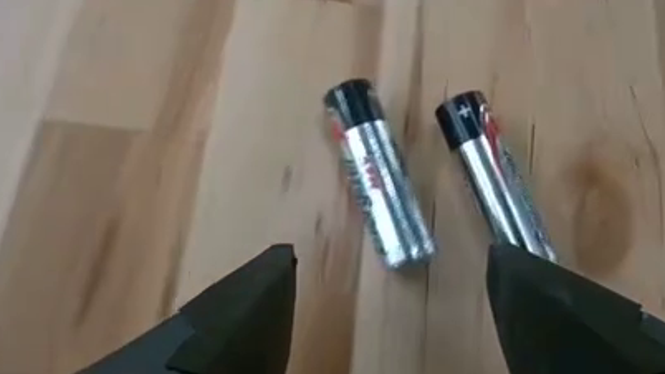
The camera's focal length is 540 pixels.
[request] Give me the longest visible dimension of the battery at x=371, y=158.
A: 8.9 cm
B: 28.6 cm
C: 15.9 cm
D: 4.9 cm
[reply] D: 4.9 cm
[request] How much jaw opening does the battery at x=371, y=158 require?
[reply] 1.4 cm
